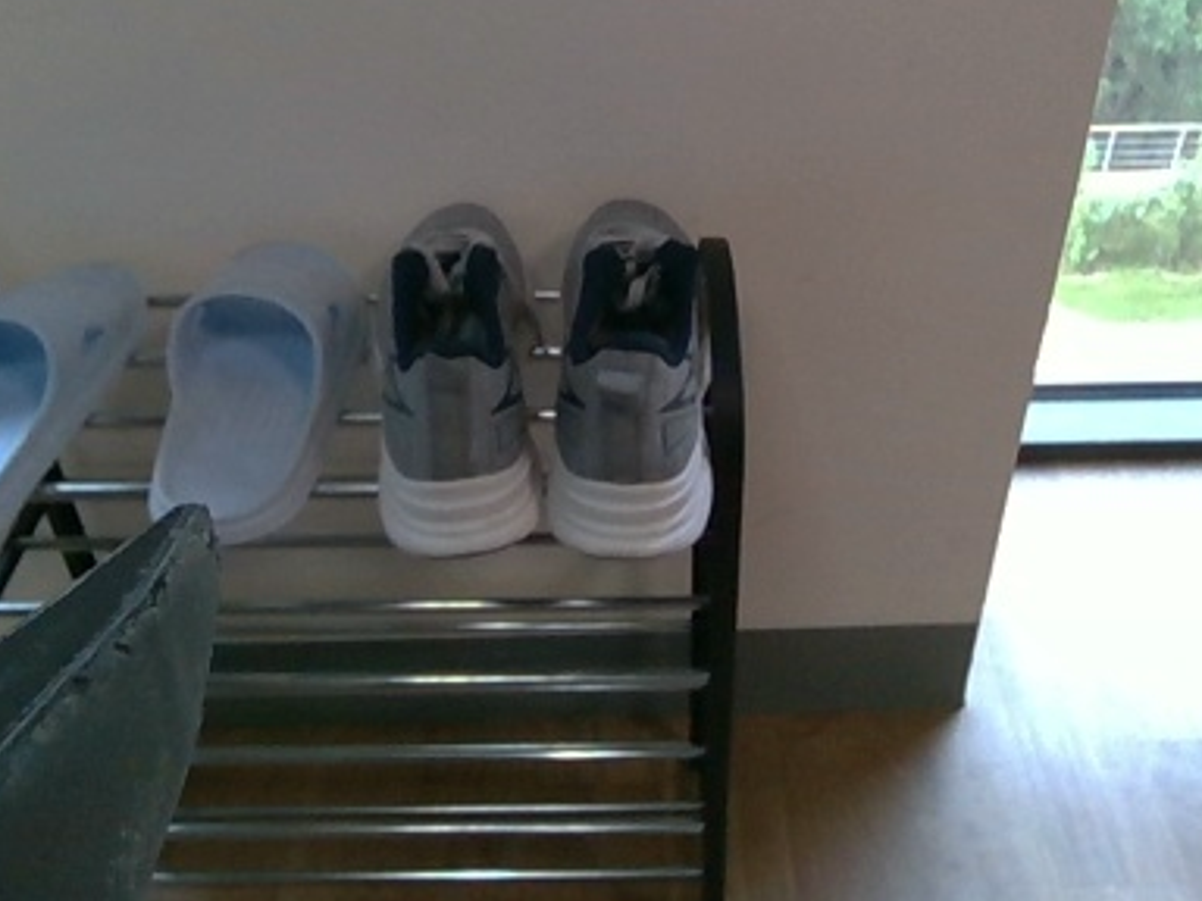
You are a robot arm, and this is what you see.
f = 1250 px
Input: Could you tell me whether the sneaker at 630,473 would fit into a gap 5 centimeters wide? Answer in JSON.
Output: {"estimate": false}
Input: Work out how long the sneaker at 630,473 is. I need it in cm. Round it. Answer in JSON.
Output: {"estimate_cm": 18}
Input: How far off is the rack from whoever took this picture (cm)? Round it. Answer in JSON.
Output: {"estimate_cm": 96}
